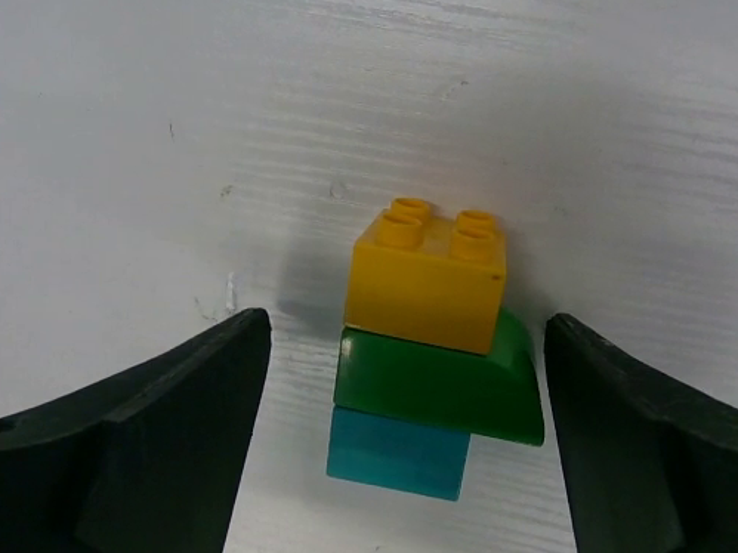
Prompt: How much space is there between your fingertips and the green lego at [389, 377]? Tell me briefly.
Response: It's 2.8 centimeters.

